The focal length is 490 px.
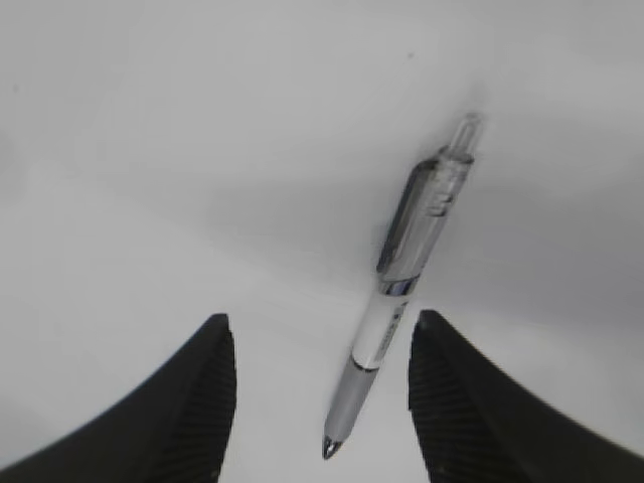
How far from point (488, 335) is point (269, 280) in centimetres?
8.3

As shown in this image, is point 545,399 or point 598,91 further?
point 545,399

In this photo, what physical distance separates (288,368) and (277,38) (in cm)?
13.0

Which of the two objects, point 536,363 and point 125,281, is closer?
point 536,363

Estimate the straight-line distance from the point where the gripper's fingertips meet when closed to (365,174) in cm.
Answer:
6.2

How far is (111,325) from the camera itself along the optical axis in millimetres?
228

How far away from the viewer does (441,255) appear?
168 millimetres

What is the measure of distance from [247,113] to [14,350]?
19.0 centimetres

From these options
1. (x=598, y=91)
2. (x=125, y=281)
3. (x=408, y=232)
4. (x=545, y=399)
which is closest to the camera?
(x=598, y=91)

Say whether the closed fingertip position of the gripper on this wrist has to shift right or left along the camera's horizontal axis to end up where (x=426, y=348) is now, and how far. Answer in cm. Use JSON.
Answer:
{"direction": "right", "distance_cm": 2.2}

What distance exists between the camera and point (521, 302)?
0.167 meters

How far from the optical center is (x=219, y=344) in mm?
101

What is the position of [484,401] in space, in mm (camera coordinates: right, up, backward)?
(26, -29, -79)

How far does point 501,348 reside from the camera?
0.177 meters

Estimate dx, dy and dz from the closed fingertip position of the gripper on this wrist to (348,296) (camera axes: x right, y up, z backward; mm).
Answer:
(10, -2, -64)

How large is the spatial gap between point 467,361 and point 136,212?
0.493ft

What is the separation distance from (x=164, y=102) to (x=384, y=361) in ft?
0.416

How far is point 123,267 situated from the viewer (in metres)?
0.212

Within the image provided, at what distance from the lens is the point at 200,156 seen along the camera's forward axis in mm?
180

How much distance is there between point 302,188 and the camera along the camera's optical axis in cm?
17.4

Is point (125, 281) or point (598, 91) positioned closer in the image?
point (598, 91)

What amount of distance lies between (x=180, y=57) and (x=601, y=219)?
143 mm

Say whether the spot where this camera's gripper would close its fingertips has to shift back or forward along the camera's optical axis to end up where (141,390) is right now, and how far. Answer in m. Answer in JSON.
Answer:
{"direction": "back", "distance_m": 0.037}

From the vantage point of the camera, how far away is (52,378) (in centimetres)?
25.7

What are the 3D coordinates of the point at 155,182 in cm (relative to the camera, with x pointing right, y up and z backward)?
(-6.5, 1.5, -19.0)

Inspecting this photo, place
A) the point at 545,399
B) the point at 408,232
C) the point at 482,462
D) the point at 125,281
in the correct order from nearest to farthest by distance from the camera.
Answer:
the point at 482,462 < the point at 408,232 < the point at 545,399 < the point at 125,281

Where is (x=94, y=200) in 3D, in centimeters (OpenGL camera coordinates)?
(-9.3, 0.9, -20.2)
